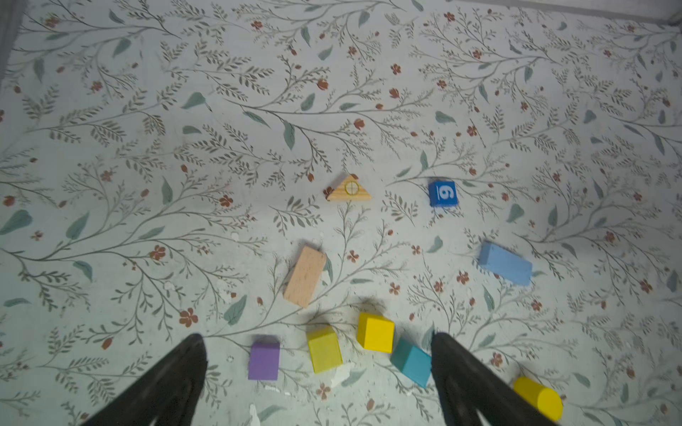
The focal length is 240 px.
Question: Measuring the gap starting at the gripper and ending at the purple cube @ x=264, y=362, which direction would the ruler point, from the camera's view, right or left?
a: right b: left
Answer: b

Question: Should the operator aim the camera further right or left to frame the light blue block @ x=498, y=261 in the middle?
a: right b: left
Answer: a

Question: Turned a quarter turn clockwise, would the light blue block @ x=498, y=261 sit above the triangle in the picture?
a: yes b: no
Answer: b

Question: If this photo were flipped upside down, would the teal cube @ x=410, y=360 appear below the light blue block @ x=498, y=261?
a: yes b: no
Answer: b

